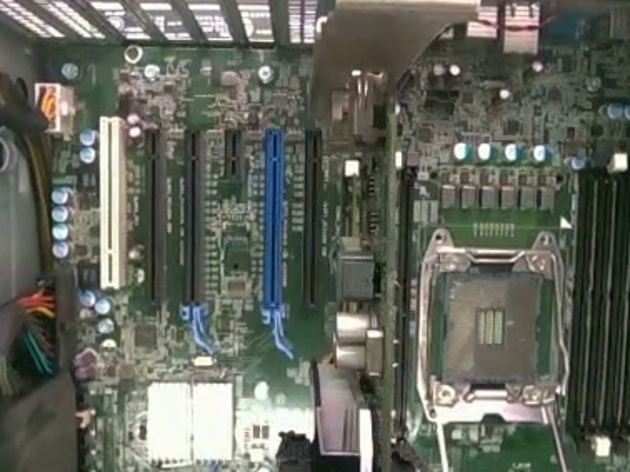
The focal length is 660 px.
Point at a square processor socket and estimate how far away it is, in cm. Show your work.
Pixel: (490, 309)
Edges: (489, 384), (491, 273)
Size in pixels = sqrt((491 - 489)^2 + (384 - 273)^2) = 111 px
Actual size ≈ 6.0 cm
Distance from the camera = focal length * actual size / size in pixels = 660 * 6.0 / 111 = 35.7 cm
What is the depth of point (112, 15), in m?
0.288
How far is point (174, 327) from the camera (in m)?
0.346
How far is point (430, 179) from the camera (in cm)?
34.3
